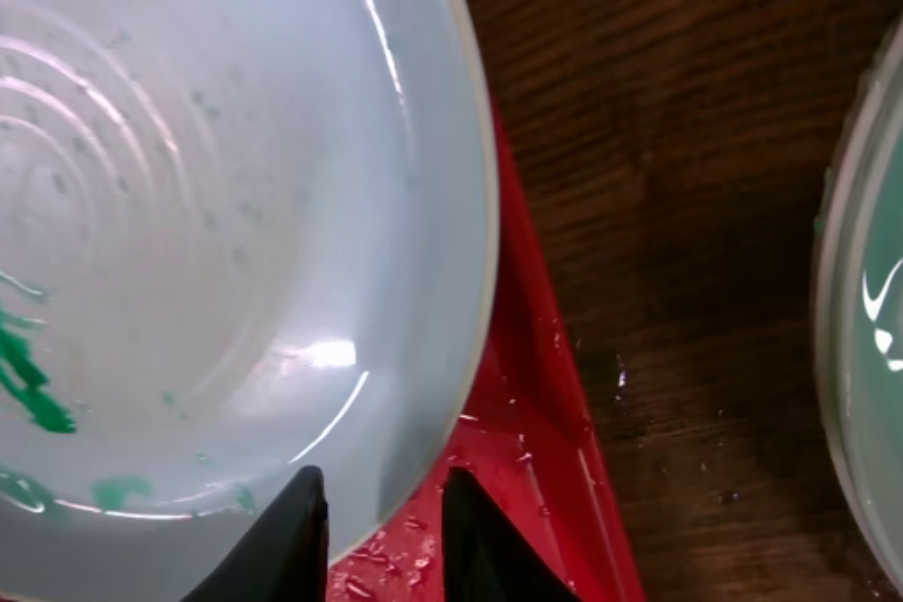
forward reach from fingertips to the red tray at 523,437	2 centimeters.
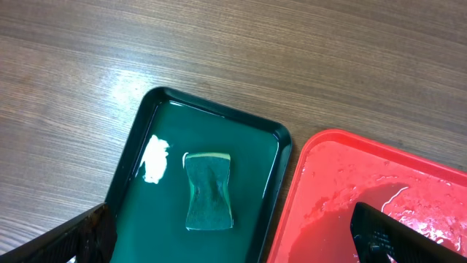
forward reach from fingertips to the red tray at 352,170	19 centimeters.
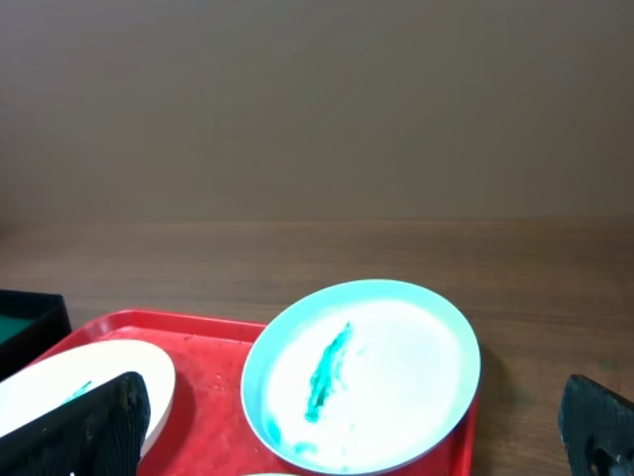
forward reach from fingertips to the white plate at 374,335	23 centimeters.
